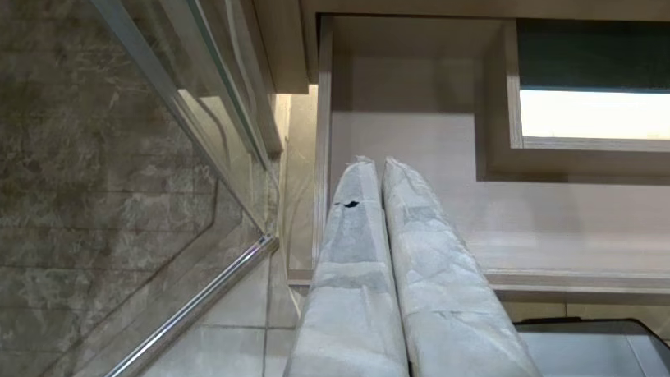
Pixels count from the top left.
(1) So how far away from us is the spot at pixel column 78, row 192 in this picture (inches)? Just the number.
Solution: 40.9
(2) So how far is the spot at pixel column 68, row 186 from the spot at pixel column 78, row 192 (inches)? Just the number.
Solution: 1.0
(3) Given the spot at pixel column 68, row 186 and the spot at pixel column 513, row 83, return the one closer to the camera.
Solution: spot at pixel column 513, row 83
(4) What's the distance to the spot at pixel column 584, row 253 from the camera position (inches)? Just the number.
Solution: 31.0
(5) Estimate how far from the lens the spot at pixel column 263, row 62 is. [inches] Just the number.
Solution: 30.2
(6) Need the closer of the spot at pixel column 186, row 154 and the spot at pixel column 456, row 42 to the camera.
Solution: spot at pixel column 456, row 42
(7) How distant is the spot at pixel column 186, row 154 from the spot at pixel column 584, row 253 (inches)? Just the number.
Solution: 28.8
